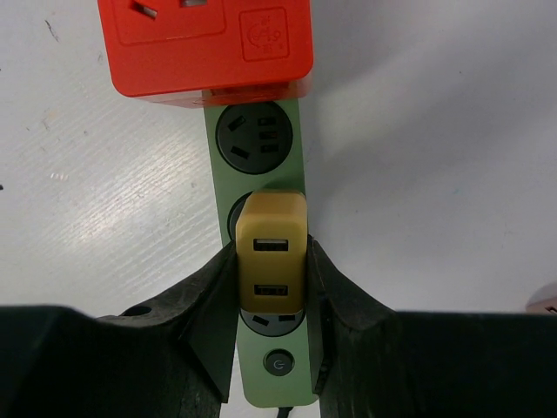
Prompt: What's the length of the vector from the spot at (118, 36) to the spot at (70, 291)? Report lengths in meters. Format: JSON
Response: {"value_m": 0.18}

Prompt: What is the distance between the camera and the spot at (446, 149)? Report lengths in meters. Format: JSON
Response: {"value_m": 0.19}

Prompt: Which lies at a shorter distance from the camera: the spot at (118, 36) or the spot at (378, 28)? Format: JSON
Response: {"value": "spot at (118, 36)"}

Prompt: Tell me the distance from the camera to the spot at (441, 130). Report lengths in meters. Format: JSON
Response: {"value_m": 0.19}

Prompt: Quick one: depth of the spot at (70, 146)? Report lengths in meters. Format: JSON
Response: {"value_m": 0.19}

